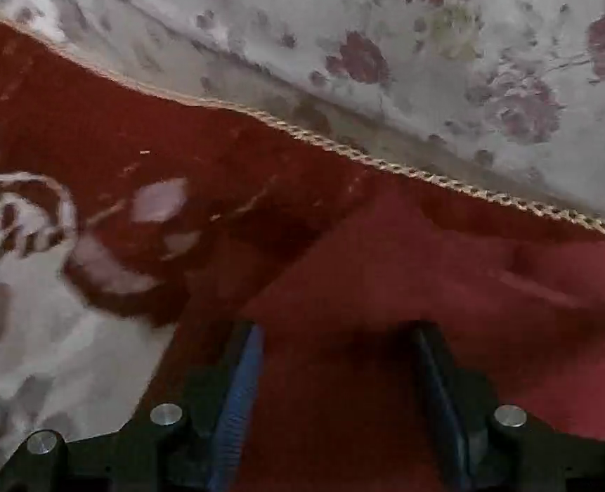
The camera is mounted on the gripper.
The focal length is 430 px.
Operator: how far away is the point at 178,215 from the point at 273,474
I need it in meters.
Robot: My estimate is 0.143 m.
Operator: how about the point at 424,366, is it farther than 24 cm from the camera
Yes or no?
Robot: no
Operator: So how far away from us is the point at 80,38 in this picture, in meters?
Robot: 0.303 m or so.
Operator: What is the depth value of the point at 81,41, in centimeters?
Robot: That's 30.2 cm.
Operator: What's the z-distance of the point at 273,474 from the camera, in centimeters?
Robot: Approximately 10.0 cm.
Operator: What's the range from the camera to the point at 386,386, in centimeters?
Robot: It's about 10.8 cm away.
